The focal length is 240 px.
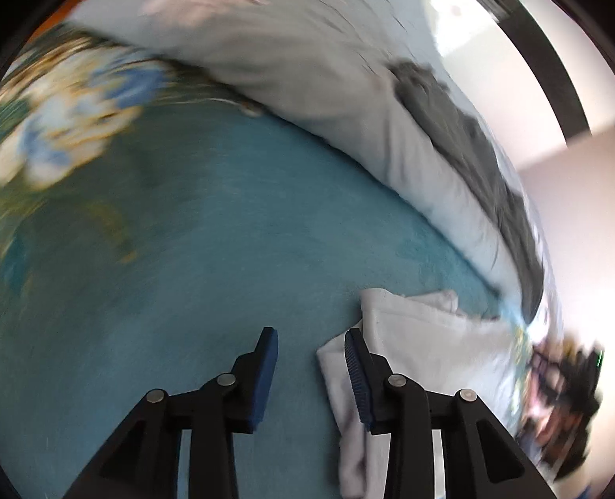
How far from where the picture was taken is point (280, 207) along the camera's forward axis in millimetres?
178

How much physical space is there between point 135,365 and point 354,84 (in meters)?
0.249

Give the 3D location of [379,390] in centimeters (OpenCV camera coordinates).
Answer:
(2.6, 4.9, 7.3)

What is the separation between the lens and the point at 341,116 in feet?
0.597

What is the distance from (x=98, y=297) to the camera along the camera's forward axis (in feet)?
0.321

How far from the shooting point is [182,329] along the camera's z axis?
122mm

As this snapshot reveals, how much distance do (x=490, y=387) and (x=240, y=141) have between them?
18.37 inches

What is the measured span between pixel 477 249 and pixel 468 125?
24.9 centimetres

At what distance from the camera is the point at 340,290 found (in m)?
0.183

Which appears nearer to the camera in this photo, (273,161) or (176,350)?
(176,350)

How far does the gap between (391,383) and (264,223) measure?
130 millimetres

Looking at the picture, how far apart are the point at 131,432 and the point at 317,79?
0.766 ft

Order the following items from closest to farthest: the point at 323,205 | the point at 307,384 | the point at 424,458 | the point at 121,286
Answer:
the point at 424,458, the point at 121,286, the point at 307,384, the point at 323,205

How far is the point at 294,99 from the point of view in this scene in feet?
0.579

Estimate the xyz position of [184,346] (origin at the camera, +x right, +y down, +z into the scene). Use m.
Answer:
(-0.071, 0.055, 0.119)

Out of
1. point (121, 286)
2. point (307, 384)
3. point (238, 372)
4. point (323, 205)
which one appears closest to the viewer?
point (238, 372)

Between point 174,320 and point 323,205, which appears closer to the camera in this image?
point 174,320

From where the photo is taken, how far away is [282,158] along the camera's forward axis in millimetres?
193

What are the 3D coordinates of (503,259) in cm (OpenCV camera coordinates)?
(30.1, 0.8, 28.4)

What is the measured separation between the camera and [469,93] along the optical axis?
2.771ft

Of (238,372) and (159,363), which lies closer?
(238,372)

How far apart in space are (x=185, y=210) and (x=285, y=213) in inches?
2.83

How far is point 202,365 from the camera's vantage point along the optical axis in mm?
121
